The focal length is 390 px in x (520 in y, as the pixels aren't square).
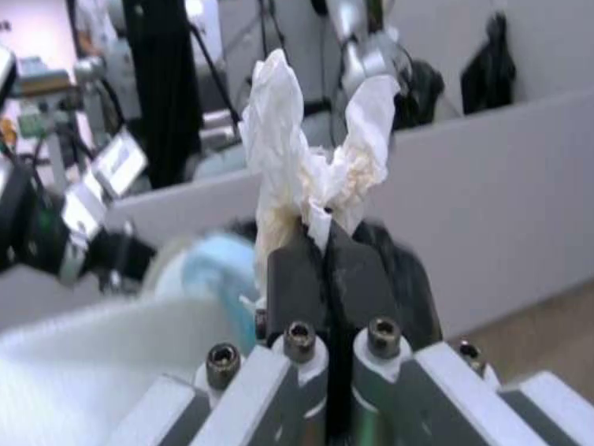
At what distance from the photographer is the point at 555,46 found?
4.389 ft

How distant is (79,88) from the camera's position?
2403mm

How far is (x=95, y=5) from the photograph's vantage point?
2517mm

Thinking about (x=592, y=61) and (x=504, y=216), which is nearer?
(x=504, y=216)

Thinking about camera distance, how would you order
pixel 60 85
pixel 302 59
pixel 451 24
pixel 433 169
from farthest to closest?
1. pixel 60 85
2. pixel 451 24
3. pixel 302 59
4. pixel 433 169

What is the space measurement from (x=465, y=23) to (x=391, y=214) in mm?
1133

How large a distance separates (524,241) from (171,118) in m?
1.655

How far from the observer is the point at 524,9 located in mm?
1420

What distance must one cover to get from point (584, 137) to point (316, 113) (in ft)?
2.342

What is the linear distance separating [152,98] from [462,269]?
1.635 m

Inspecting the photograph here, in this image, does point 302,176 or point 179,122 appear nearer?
point 302,176

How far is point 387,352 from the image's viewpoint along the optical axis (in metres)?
0.092

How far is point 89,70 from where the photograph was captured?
2.378 m

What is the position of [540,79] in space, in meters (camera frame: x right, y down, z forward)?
(0.856, -0.378, 1.397)

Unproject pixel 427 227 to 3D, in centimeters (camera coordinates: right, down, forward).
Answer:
(29.5, 0.8, 88.5)

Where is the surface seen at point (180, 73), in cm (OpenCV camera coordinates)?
(-60.6, -57.8, 197.5)

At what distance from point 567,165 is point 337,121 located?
2.025ft

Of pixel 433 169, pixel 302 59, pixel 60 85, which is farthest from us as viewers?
pixel 60 85

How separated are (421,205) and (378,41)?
13.06 inches

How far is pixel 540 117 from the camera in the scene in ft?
3.128

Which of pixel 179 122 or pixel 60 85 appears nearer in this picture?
pixel 179 122

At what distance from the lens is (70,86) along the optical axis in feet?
8.608

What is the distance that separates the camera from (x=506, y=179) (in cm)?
94.3
